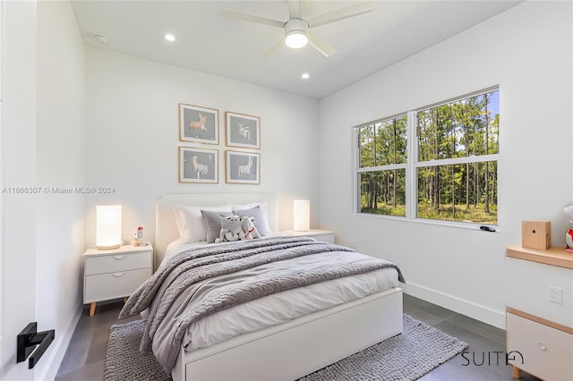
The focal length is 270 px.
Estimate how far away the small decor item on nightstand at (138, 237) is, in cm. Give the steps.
Edges: (138, 226), (138, 246)
Actual span ~ 22.6 cm
Span in pixels = 246 - 226 = 20 px
Depth = focal length * actual span / span in pixels = 270 * 22.6 / 20 = 305.1 cm
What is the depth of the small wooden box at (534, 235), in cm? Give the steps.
Edges: (536, 220), (536, 250)
Actual span ~ 22.0 cm
Span in pixels = 250 - 220 = 30 px
Depth = focal length * actual span / span in pixels = 270 * 22.0 / 30 = 198.0 cm
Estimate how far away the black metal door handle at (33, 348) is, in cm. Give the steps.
Edges: (54, 329), (28, 366)
Actual span ~ 9.5 cm
Span in pixels = sqrt((54 - 28)**2 + (366 - 329)**2) = 45 px
Depth = focal length * actual span / span in pixels = 270 * 9.5 / 45 = 57.0 cm
